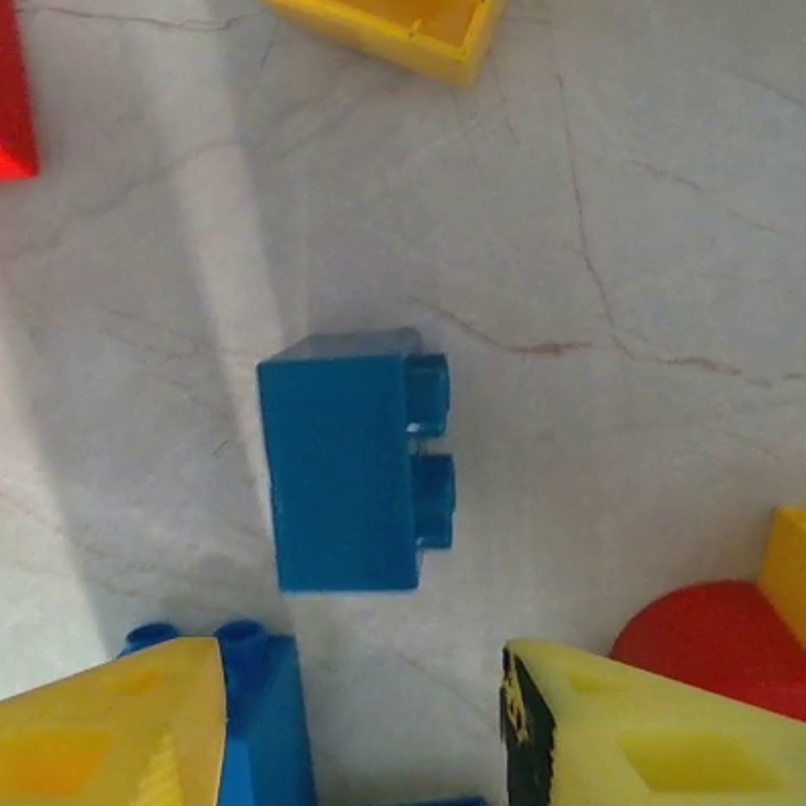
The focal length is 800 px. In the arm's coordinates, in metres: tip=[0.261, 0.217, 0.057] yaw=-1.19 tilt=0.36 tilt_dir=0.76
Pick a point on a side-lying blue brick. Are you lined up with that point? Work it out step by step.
Side-lying blue brick: pixel (355, 463)
Going straight down, the gripper lands at: (396, 550)
Offset right in the image ≈ -0.002 m
Offset up in the image ≈ 0.024 m
Image right, in the arm's axes = (cos(yaw), sin(yaw)) = (cos(-1.19), sin(-1.19)) = (0.372, -0.928)
Image up, in the arm's axes = (-sin(yaw), cos(yaw)) = (0.928, 0.372)
Move = offset right × image right + offset up × image up = -0.002 × (0.372, -0.928) + 0.024 × (0.928, 0.372) = (0.022, 0.011) m
Target = tip + move = (0.261, 0.217) + (0.022, 0.011) = (0.283, 0.228) m
Length of the move = √(0.022² + 0.011²) = 0.025 m
Lined up (within 0.02 m)? 0.025 ≥ 0.02, so no
